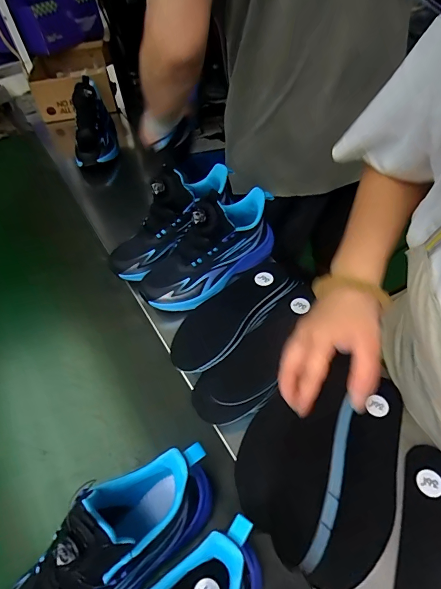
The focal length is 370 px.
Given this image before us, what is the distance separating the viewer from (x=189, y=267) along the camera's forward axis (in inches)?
22.61

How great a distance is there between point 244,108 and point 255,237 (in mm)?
266

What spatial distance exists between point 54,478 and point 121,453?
0.087 m

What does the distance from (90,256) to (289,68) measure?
0.496 m

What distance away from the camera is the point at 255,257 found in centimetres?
62.6

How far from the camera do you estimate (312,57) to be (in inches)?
23.28

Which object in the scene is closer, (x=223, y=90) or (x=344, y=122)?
(x=344, y=122)

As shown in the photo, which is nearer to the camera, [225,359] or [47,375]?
[225,359]

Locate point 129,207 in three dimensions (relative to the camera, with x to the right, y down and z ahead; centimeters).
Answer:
(-23.0, -21.9, 93.8)

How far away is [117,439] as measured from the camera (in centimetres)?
51.4

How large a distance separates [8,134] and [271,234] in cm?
89.4

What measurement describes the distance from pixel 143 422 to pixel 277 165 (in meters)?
0.534

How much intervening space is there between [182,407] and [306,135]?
53.4 centimetres

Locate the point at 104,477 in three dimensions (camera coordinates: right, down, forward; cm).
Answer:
(-14.9, 23.4, 48.8)

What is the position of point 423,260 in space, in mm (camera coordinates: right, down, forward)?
(150, -25, 274)

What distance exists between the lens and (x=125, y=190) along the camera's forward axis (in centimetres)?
91.8

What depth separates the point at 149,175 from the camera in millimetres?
1082

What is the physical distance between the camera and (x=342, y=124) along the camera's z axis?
68.4 centimetres

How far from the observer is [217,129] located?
1.185 metres

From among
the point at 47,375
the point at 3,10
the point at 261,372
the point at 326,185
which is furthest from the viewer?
the point at 3,10

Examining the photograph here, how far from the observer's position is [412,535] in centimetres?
39.4

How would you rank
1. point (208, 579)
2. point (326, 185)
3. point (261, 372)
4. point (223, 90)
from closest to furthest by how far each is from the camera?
point (208, 579)
point (261, 372)
point (326, 185)
point (223, 90)

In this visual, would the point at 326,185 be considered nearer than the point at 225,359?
No
